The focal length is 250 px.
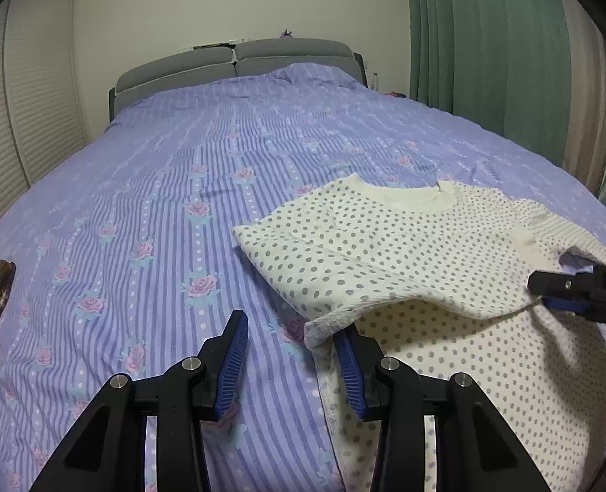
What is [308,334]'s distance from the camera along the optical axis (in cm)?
10.3

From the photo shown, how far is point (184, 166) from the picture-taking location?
0.920 feet

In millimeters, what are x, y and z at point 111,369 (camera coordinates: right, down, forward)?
(-111, 71, 102)

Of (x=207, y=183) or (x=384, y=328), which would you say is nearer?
(x=384, y=328)

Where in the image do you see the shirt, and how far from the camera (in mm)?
(396, 261), 156 mm

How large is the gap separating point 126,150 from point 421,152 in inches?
21.89

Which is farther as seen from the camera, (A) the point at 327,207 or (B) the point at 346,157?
(B) the point at 346,157

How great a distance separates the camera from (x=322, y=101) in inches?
23.48

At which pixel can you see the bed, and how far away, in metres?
(169,186), 0.240 metres

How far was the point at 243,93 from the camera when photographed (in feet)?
3.23

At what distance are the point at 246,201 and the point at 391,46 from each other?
229.9 cm

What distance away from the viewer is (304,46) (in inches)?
54.56

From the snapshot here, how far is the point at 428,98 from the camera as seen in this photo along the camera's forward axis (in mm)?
1609

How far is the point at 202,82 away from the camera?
4.182ft

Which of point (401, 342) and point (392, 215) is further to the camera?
point (392, 215)

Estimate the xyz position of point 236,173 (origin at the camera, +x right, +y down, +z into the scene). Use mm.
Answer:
(-70, -77, 254)

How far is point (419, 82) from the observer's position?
1.65 meters

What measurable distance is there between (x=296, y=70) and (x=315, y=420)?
142.5 centimetres

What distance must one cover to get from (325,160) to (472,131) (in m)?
0.52
